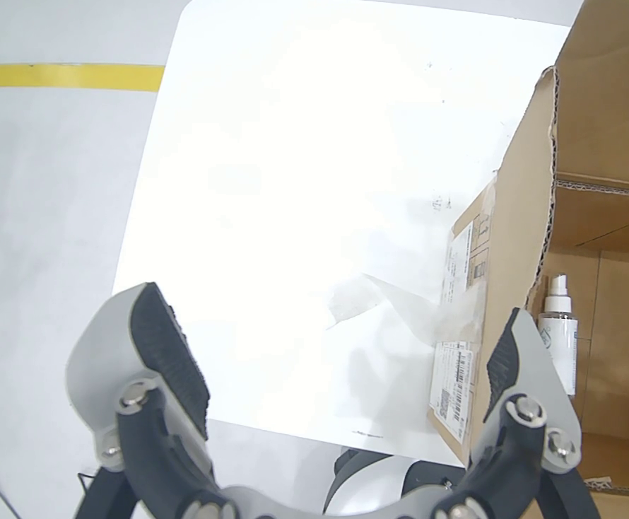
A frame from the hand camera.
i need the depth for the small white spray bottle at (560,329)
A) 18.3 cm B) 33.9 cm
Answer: B
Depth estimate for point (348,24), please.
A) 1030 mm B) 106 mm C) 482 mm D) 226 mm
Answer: C
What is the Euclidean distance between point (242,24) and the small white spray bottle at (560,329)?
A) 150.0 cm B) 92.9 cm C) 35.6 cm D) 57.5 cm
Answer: D
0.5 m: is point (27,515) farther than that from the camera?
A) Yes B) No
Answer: A
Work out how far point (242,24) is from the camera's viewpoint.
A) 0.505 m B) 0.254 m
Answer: A
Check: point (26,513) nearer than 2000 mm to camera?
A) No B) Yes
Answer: B
